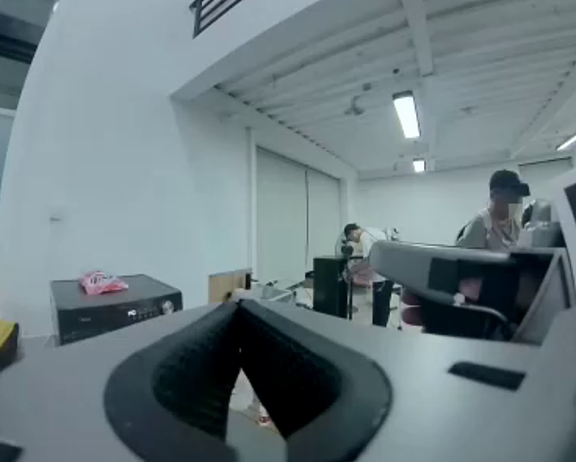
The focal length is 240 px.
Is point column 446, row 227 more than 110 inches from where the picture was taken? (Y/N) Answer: Y.
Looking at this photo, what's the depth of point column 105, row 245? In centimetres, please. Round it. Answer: 135 centimetres.
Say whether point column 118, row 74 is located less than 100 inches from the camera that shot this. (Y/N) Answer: Y.
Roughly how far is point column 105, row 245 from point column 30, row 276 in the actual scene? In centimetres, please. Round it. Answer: 55 centimetres.
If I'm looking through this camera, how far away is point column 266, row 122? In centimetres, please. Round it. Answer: 283 centimetres.
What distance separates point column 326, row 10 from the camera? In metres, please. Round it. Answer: 0.99 metres.
